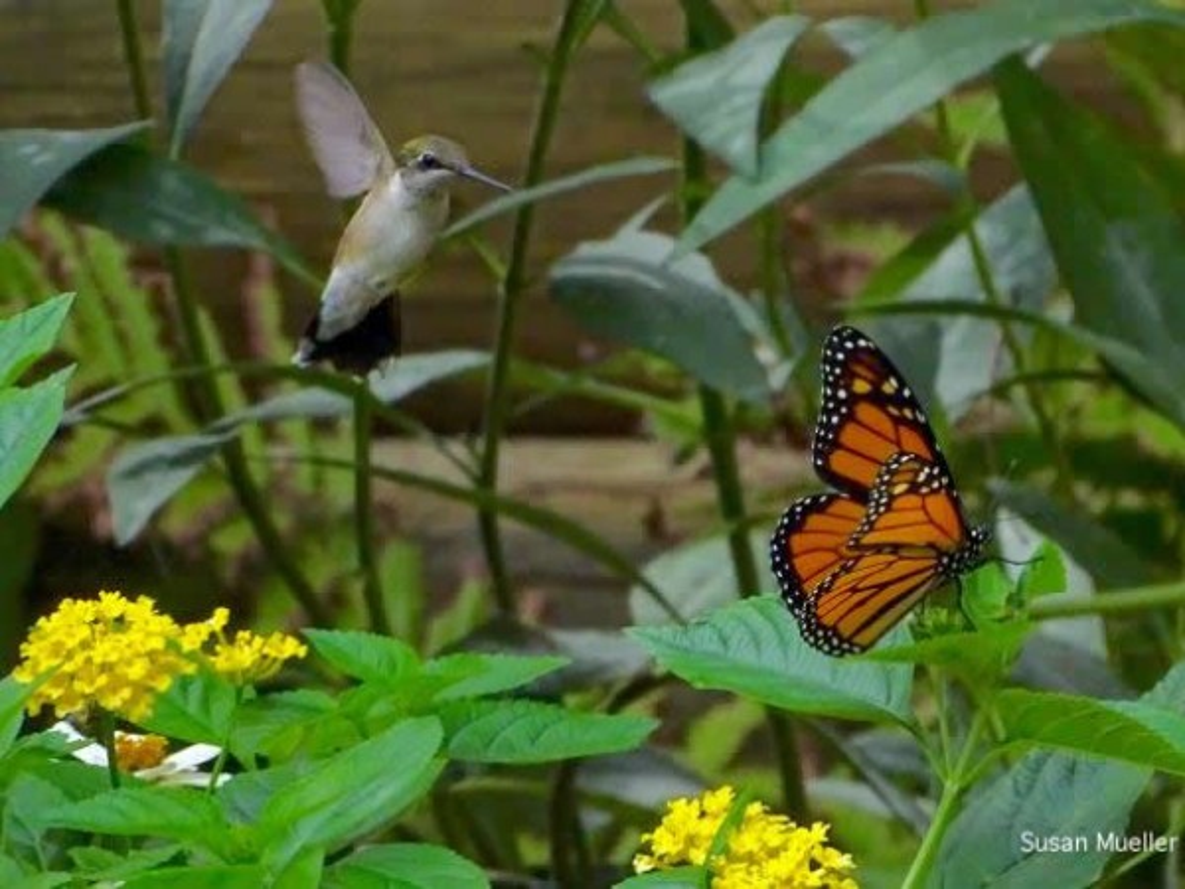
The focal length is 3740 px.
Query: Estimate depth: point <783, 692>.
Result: Approximately 88.8cm
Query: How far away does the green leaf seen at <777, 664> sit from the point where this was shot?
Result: Approximately 90.4cm
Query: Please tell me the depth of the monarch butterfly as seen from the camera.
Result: Approximately 91.6cm
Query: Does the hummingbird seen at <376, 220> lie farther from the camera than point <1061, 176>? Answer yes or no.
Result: No
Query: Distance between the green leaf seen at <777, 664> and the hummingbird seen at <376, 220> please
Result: Approximately 17.3cm
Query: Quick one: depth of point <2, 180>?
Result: Approximately 132.1cm
